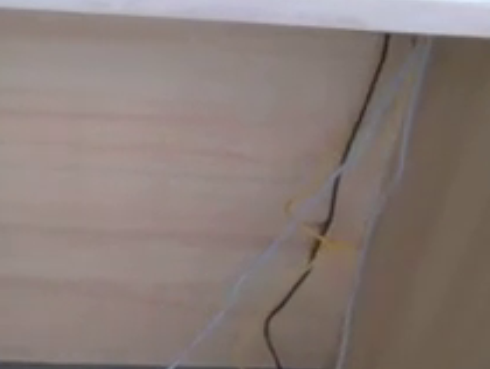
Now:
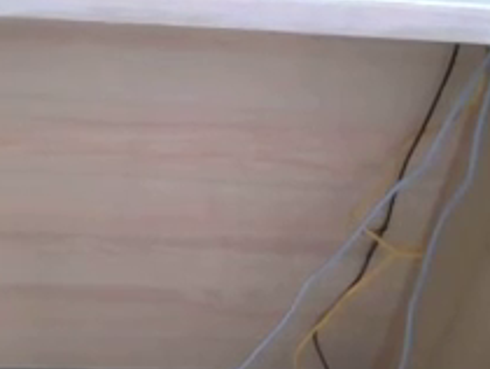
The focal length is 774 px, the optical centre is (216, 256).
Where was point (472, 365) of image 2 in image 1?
[403, 360]
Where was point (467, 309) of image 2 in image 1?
[400, 304]
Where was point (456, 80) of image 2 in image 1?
[386, 72]
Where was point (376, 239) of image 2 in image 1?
[317, 234]
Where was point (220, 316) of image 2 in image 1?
[168, 309]
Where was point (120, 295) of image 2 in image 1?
[67, 287]
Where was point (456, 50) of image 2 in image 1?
[387, 43]
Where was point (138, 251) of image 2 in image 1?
[82, 242]
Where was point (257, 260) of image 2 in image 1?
[202, 253]
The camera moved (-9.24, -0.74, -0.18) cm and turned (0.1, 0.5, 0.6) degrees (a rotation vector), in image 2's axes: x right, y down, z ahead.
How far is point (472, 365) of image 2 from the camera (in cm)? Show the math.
In image 1: (403, 360)
Lens distortion: small
Corrected for the turn = (403, 360) rotated by (-0.1, -0.5, -0.6) degrees = (397, 359)
Parallax in x = 397 - 472 = -75 px
Pixels from centre = 397 - 216 = 181 px
Depth = (focal length * move right - pixels from centre * move ahead) / parallax = (774 * (-9.24) - 181 * (-0.18)) / (-75) = (-7151.76 - (-32.58)) / (-75) = -7119.18 / (-75) = 94.9 cm
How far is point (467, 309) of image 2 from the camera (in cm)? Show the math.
In image 1: (400, 304)
Lens distortion: small
Corrected for the turn = (400, 304) rotated by (-0.1, -0.5, -0.6) degrees = (393, 303)
Parallax in x = 393 - 467 = -74 px
Pixels from centre = 393 - 216 = 177 px
Depth = (focal length * move right - pixels from centre * move ahead) / parallax = (774 * (-9.24) - 177 * (-0.18)) / (-74) = (-7151.76 - (-31.86)) / (-74) = -7119.9 / (-74) = 96.2 cm
